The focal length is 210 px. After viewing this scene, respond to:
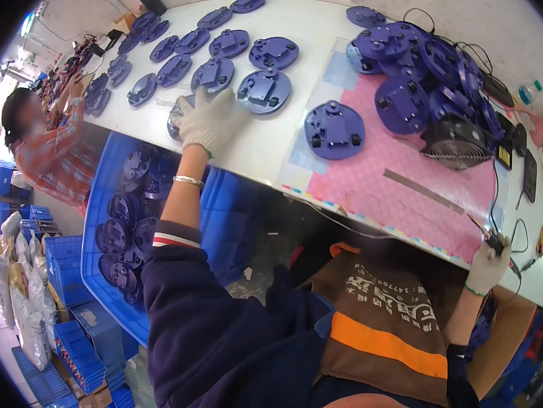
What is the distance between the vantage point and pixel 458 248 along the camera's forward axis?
0.286 metres

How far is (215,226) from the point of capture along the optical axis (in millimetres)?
508

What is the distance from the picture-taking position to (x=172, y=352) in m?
0.147

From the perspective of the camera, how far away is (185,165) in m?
0.335

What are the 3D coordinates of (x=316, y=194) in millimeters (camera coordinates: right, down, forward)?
(77, -16, 353)

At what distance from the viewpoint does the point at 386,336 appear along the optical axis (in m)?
0.192

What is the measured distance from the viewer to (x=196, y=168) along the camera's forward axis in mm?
335

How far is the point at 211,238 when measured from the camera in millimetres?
501

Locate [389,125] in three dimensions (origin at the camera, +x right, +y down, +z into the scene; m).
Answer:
(0.212, -0.144, 0.317)

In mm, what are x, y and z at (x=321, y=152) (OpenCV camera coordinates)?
(85, -89, 348)

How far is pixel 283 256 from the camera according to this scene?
105.7 centimetres

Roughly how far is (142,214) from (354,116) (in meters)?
0.612

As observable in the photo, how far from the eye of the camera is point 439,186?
302 millimetres
